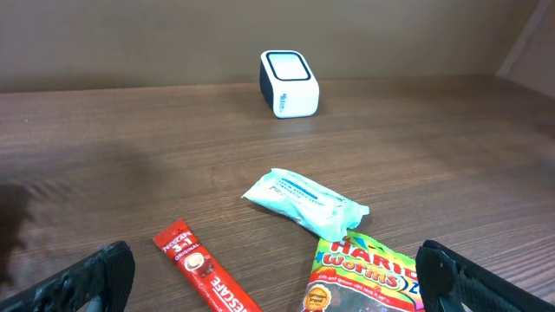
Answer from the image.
what length is the light blue packet
Answer in a sentence.
The longest side of the light blue packet is approximately 4.8 inches.
which one is more distant the colourful candy bag at column 362, row 281 or the light blue packet
Answer in a sentence.
In terms of distance to the camera, between the colourful candy bag at column 362, row 281 and the light blue packet the larger belongs to the light blue packet.
